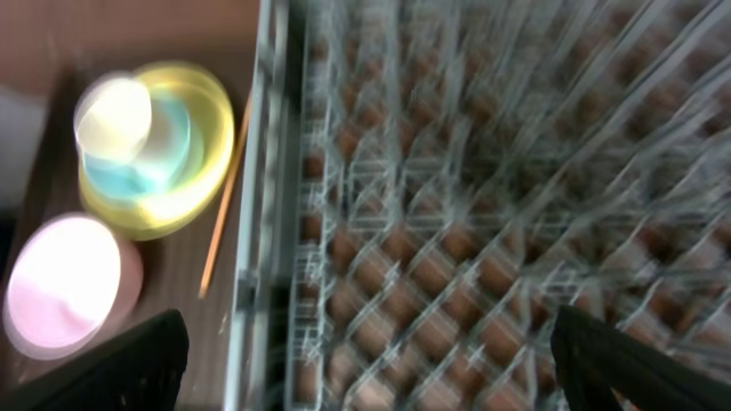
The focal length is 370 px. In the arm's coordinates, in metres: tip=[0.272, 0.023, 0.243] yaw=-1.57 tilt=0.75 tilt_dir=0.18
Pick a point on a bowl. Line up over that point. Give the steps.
Bowl: at (74, 284)
Spot straight below the gripper: (408, 326)
Offset right in the picture ≈ -0.353 m
Offset up in the picture ≈ 0.037 m
Picture right, in the arm's axes = (cos(yaw), sin(yaw)) = (cos(-1.57), sin(-1.57)) = (0.001, -1.000)
Picture up, in the arm's axes = (-sin(yaw), cos(yaw)) = (1.000, 0.001)
Move = offset right × picture right + offset up × picture up = -0.353 × (0.001, -1.000) + 0.037 × (1.000, 0.001) = (0.037, 0.353) m
New position = tip + move = (0.272, 0.023) + (0.037, 0.353) = (0.309, 0.376) m
Length of the move = √(0.037² + 0.353²) = 0.355 m
Lined up already (within 0.02 m)? 0.355 ≥ 0.02, so no
